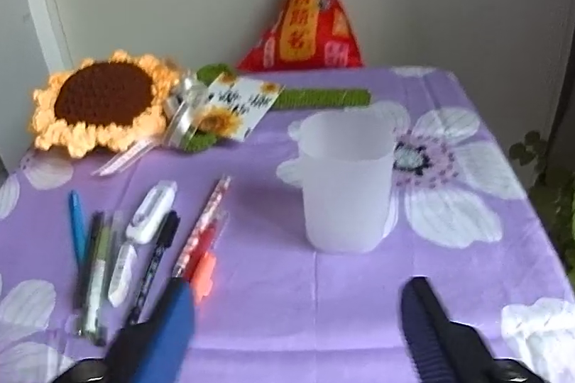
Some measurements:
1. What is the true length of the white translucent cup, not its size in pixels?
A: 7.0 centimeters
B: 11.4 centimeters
B
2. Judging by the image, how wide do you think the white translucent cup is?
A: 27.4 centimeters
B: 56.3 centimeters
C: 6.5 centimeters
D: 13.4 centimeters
C
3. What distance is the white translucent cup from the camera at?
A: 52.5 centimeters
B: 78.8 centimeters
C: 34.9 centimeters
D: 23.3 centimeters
C
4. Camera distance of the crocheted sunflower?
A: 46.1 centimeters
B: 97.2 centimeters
A
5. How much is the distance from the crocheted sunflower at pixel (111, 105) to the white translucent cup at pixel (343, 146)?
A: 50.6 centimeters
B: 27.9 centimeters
B
